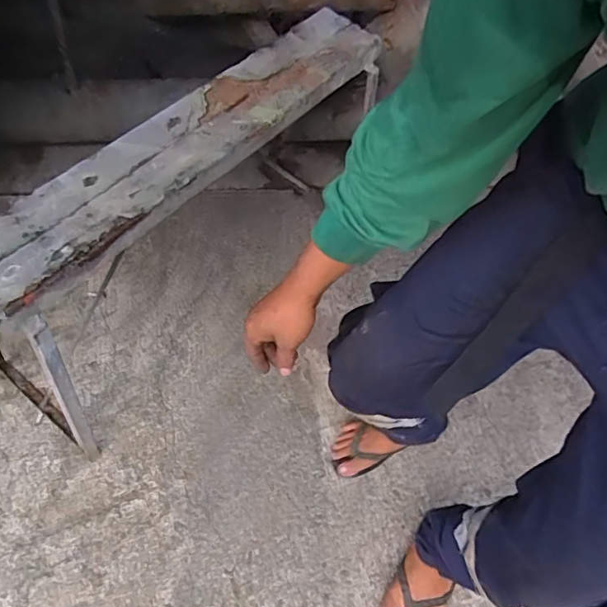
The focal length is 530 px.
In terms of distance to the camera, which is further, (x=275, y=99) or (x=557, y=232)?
(x=275, y=99)

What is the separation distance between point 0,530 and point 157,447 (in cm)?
34.7

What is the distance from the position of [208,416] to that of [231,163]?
540mm

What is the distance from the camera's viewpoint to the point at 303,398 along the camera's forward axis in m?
1.22

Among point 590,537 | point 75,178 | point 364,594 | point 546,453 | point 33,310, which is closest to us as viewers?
point 590,537

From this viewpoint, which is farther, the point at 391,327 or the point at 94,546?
the point at 94,546

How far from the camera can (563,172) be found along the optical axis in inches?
21.19

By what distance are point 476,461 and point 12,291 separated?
3.287 ft

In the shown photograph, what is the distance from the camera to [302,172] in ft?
5.63

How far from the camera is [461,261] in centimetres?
59.0

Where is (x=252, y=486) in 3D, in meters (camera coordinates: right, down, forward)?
(-0.111, 0.385, 1.075)

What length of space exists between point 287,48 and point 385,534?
1.03 meters

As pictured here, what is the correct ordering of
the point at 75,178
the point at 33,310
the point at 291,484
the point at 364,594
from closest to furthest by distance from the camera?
1. the point at 33,310
2. the point at 75,178
3. the point at 364,594
4. the point at 291,484

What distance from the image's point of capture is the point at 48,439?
3.497 ft

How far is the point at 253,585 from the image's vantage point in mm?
965

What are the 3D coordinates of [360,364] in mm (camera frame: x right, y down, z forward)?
(68, 79, 676)

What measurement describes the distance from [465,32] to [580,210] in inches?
11.14

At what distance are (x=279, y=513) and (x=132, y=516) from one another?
0.987 feet

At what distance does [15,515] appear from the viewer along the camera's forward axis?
3.170ft

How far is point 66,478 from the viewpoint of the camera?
3.350ft

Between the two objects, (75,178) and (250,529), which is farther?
(250,529)

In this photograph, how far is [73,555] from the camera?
0.94m

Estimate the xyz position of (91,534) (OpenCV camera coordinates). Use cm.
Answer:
(-42.1, 46.0, 96.7)
